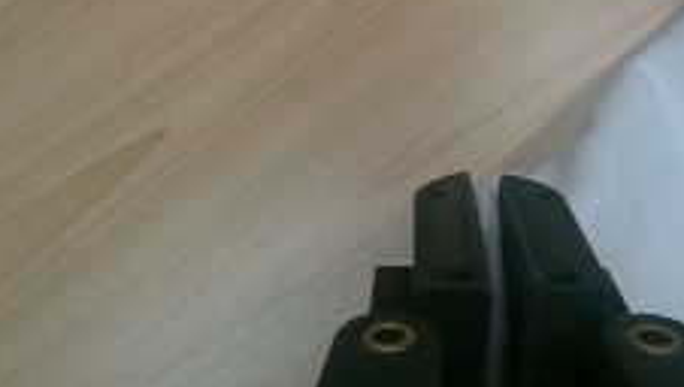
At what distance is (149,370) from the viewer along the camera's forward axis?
169 millimetres

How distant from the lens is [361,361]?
67 millimetres

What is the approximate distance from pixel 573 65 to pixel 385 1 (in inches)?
2.35

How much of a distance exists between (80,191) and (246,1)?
0.246ft

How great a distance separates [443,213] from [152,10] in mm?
152

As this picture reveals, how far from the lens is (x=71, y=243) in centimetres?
18.6

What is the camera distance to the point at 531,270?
0.250 feet

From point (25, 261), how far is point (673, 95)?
7.02 inches

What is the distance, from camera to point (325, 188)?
0.18 metres

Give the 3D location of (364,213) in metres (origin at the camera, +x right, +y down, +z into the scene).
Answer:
(0.006, 0.005, 0.175)

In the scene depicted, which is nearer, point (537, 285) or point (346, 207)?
point (537, 285)

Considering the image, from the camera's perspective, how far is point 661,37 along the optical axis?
17.5cm

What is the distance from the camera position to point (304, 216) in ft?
0.58

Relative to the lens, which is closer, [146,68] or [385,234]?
[385,234]

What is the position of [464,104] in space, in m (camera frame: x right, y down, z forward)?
(0.035, -0.025, 0.182)

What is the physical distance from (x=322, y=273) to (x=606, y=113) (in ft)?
0.28

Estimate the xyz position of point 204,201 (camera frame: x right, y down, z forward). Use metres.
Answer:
(-0.037, 0.002, 0.184)

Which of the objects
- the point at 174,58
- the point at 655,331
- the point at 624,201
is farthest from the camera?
the point at 174,58

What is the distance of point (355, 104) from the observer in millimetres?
187

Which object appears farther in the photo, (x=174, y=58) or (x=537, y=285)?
(x=174, y=58)

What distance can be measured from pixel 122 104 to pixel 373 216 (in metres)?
0.08

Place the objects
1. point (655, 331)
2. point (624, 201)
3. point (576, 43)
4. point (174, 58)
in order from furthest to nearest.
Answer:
point (174, 58) > point (576, 43) > point (624, 201) > point (655, 331)

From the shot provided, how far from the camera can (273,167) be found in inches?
7.25
